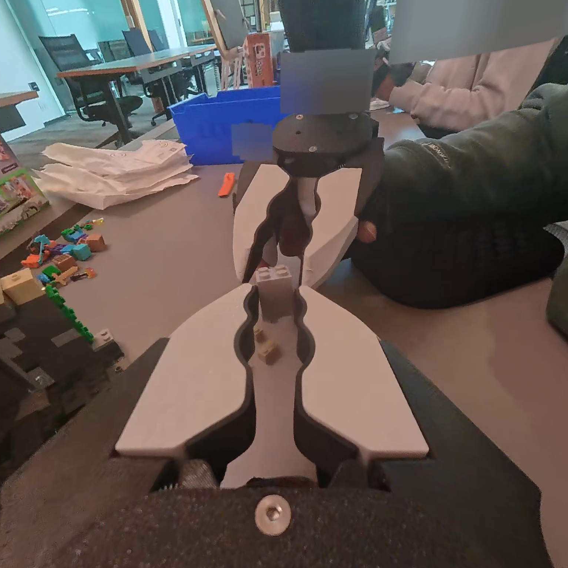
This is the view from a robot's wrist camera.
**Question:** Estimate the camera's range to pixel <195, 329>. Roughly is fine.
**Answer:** Somewhere near 4 inches.

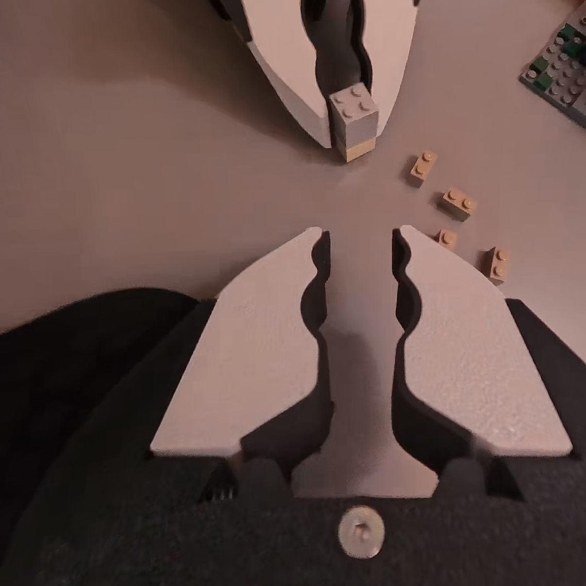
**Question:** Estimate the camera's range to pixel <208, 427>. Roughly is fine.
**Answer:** Somewhere near 3 inches.

